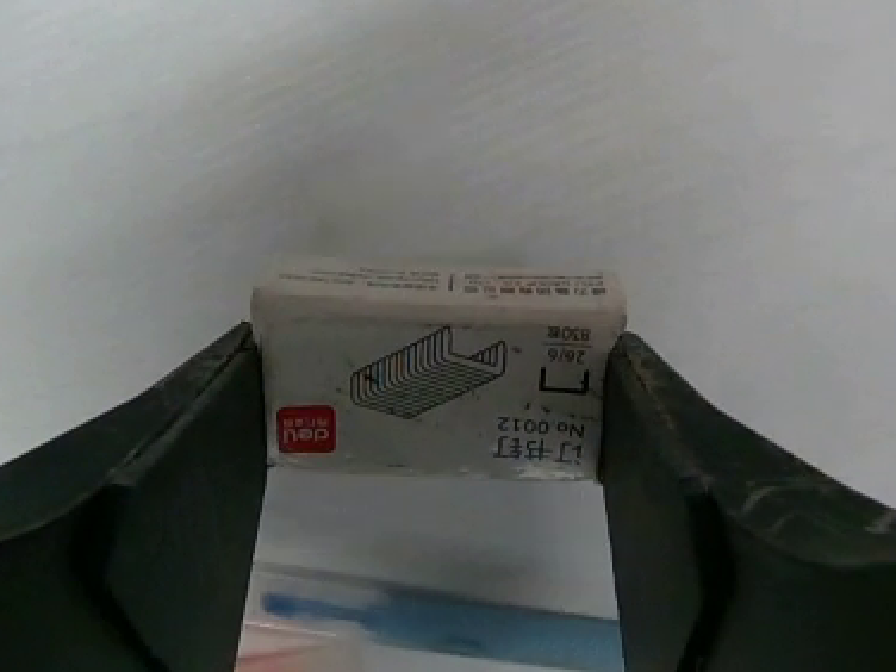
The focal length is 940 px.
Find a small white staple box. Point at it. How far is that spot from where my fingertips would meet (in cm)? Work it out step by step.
Where the fingertips would meet: at (436, 352), depth ≈ 14.9 cm
Small white staple box: at (458, 370), depth ≈ 13.6 cm
Ahead = object depth - fingertip depth = 13.6 - 14.9 = -1.3 cm
Right of the fingertips ≈ 0.4 cm
Down from the fingertips ≈ 0.1 cm
Total distance = sqrt(ahead^2 + right^2 + down^2) = sqrt((-1.3)^2 + 0.4^2 + 0.1^2) = 1.4 cm
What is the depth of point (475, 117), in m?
0.184
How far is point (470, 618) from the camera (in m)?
0.216
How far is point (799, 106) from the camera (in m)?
0.193
